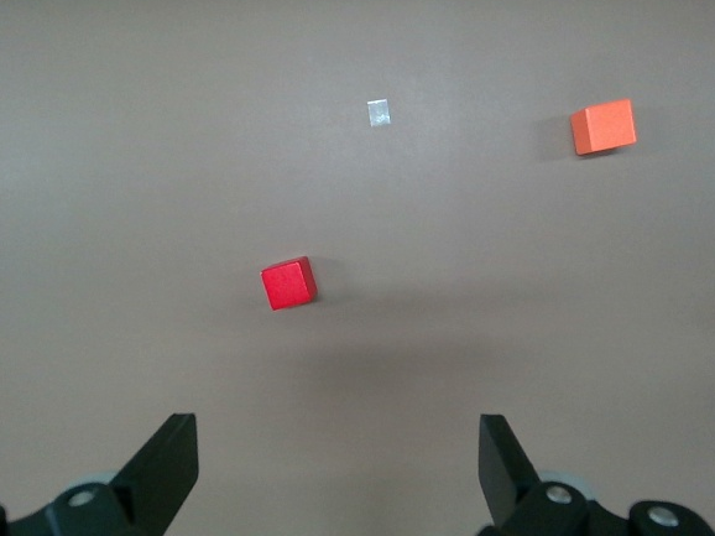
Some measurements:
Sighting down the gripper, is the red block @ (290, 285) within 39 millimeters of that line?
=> no
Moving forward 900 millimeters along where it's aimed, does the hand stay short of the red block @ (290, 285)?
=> no
